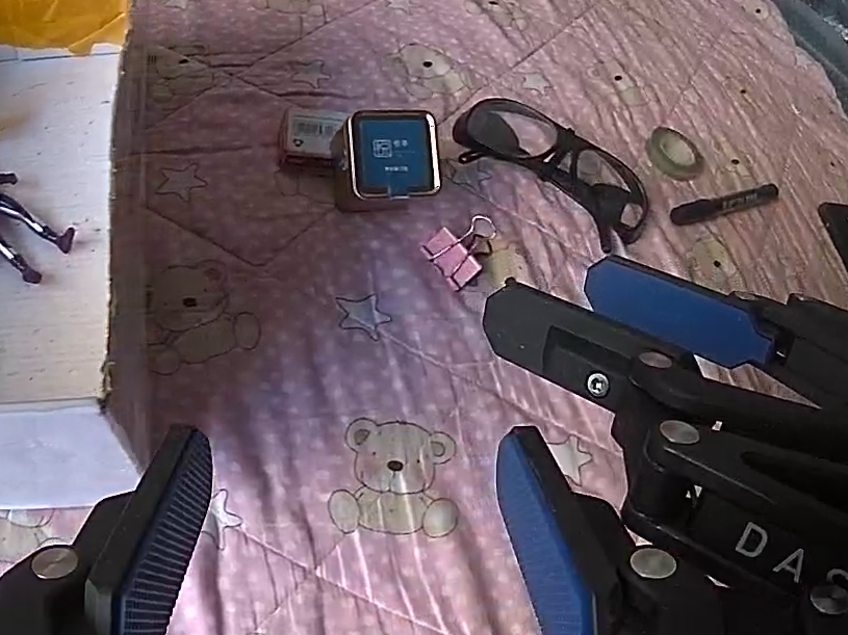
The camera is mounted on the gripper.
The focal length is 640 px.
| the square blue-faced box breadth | 50mm |
